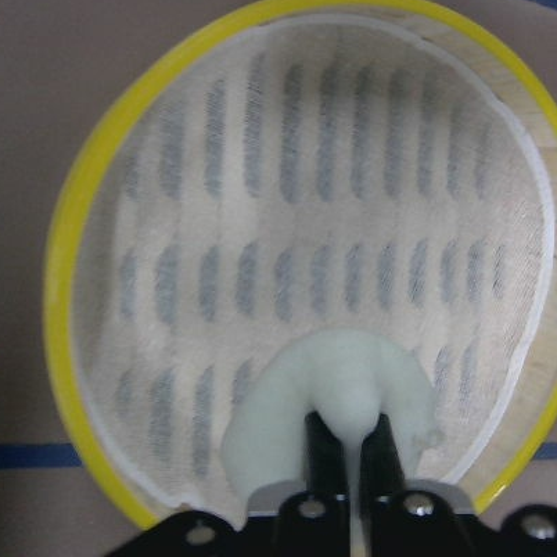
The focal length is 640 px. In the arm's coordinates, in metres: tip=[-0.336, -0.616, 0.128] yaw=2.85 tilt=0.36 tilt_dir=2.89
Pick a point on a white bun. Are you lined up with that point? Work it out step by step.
White bun: at (277, 413)
Spot straight below the gripper: (260, 373)
Offset right in the picture ≈ -0.009 m (measured in the arm's xy plane; from this camera angle, the point appears right of the landing spot)
Offset up in the picture ≈ 0.003 m
Picture right, in the arm's axes = (cos(yaw), sin(yaw)) = (cos(2.85), sin(2.85)) = (-0.958, 0.287)
Picture up, in the arm's axes = (-sin(yaw), cos(yaw)) = (-0.287, -0.958)
Move = offset right × picture right + offset up × picture up = -0.009 × (-0.958, 0.287) + 0.003 × (-0.287, -0.958) = (0.008, -0.005) m
Target = tip + move = (-0.336, -0.616) + (0.008, -0.005) = (-0.328, -0.621) m
Distance to move = √(0.008² + (-0.005)²) = 0.009 m
Lined up (within 0.02 m)? 0.009 < 0.02, so yes
